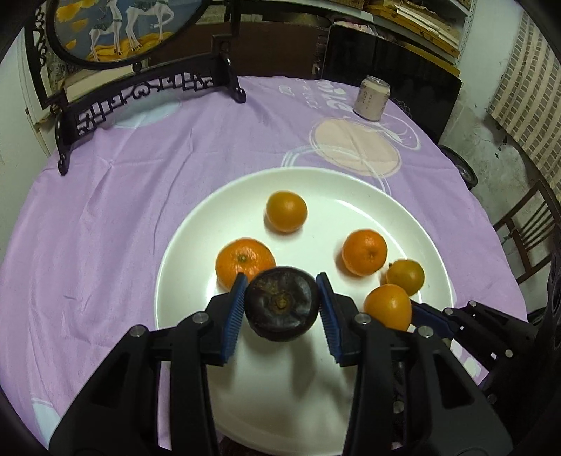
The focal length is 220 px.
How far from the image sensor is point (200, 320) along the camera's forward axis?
0.076 metres

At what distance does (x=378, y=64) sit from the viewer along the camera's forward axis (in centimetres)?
165.2

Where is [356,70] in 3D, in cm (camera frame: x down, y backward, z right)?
(-186.9, -204.6, 92.8)

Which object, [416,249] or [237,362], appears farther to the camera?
[416,249]

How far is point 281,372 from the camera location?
5.23 inches

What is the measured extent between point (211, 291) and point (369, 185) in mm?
188

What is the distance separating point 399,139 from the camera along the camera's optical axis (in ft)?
1.188

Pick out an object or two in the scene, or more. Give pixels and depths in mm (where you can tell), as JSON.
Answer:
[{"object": "orange", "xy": [242, 261], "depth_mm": 145}, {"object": "dark purple mangosteen", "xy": [281, 303], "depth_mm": 101}, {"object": "chair", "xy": [529, 228]}, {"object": "pale drink can", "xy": [370, 98], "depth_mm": 359}, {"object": "white plate", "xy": [196, 224], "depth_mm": 168}, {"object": "ornate black stand", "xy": [140, 94], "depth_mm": 294}]

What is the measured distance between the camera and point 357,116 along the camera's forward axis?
0.404 m

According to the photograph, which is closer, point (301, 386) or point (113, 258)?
point (301, 386)

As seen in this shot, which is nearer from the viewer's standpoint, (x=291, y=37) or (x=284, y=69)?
(x=291, y=37)

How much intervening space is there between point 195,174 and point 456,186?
43.3 cm

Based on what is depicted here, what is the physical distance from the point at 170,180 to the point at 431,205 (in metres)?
0.357

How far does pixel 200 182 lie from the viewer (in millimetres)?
234

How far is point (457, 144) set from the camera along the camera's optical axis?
1.080m

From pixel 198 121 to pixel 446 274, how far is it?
1.320ft

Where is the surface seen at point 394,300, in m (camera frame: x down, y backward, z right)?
(0.051, -0.121, 0.075)

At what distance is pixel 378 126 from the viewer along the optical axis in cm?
38.5
